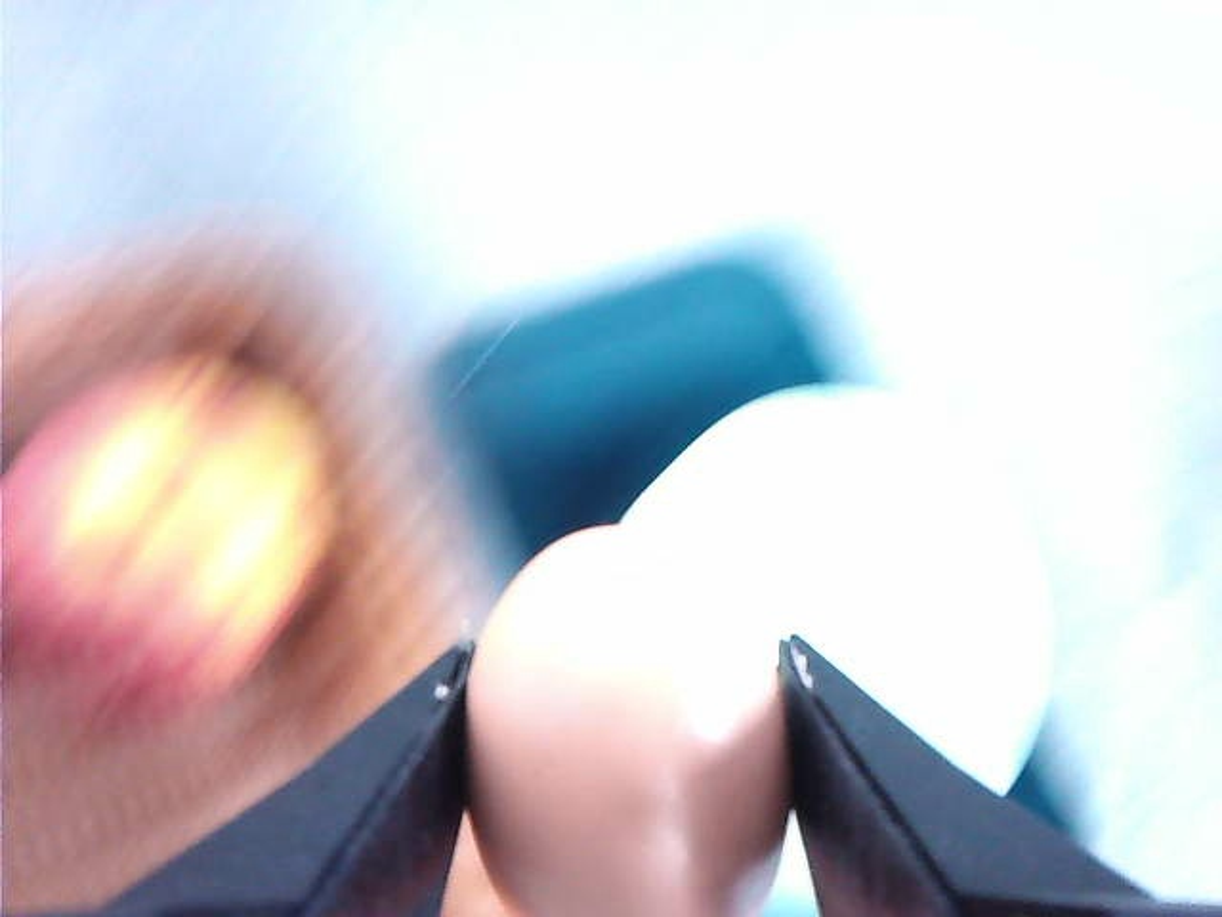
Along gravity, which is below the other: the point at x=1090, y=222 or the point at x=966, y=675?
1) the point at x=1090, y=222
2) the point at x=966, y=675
1
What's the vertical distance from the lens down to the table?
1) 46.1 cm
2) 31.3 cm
2
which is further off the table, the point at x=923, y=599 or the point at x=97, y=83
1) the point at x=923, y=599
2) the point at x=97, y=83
1
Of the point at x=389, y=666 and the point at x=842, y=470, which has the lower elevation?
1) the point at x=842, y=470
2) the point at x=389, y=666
2
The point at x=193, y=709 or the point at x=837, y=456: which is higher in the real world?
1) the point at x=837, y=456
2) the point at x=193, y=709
1
